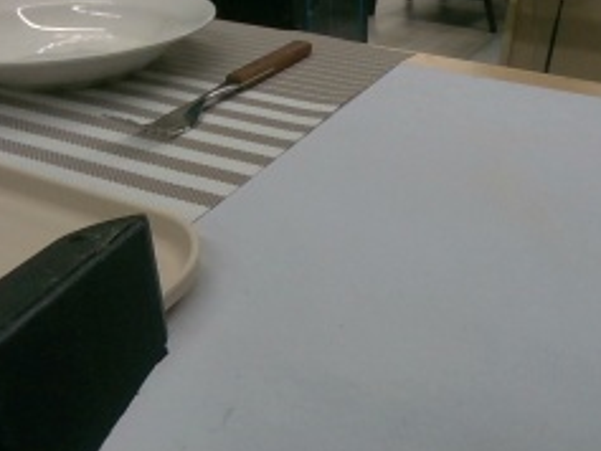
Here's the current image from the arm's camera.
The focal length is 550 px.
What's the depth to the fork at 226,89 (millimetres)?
approx. 386mm

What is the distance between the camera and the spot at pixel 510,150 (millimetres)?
approx. 303mm

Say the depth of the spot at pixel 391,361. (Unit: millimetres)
approx. 178mm

